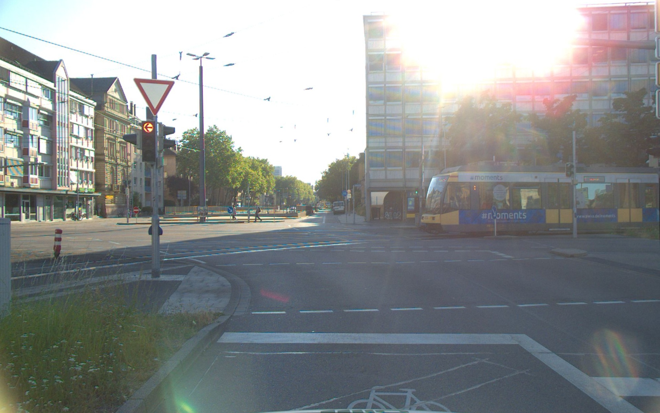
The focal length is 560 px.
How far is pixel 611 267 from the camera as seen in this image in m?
13.6

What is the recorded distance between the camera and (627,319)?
760 centimetres

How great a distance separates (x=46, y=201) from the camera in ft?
223

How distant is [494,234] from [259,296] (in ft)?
56.3

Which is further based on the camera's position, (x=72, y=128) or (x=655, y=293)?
(x=72, y=128)

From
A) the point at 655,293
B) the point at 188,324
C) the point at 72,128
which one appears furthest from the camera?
the point at 72,128

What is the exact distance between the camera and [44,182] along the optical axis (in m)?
67.5

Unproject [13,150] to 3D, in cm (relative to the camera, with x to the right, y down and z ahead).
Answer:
(-3539, -552, 6106)

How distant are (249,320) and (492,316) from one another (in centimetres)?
335

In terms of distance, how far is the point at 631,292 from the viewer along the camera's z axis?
9920 millimetres

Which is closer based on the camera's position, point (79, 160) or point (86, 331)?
point (86, 331)

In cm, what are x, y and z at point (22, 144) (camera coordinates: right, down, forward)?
(-3542, -628, 6274)

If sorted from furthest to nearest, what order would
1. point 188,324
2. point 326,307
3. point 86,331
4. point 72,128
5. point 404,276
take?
point 72,128, point 404,276, point 326,307, point 188,324, point 86,331

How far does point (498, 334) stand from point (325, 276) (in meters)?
5.76

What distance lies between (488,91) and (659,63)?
4322cm

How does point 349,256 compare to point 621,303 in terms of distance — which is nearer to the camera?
point 621,303

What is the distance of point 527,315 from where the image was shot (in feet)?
25.8

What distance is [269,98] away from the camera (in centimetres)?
2031

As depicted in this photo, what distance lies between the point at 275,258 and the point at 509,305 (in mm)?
8489

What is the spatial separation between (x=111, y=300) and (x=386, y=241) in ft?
61.0

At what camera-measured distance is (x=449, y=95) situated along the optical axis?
54807 millimetres

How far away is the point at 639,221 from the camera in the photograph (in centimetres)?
2865

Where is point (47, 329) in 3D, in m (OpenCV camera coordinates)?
(-2.55, 1.07, 4.91)
